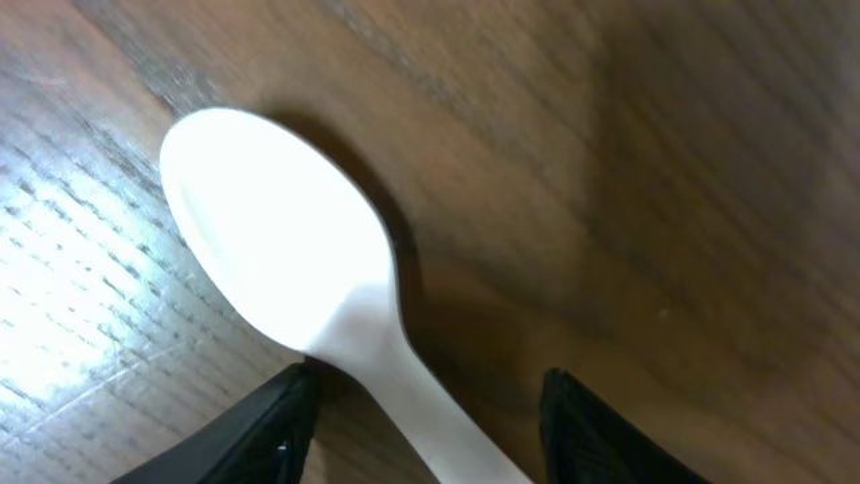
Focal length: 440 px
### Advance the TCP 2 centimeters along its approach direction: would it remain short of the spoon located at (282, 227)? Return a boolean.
false

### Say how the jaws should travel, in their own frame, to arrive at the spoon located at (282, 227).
left by 2.8 centimeters, up by 3.8 centimeters, forward by 0.7 centimeters

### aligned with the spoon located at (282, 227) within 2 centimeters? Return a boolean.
false

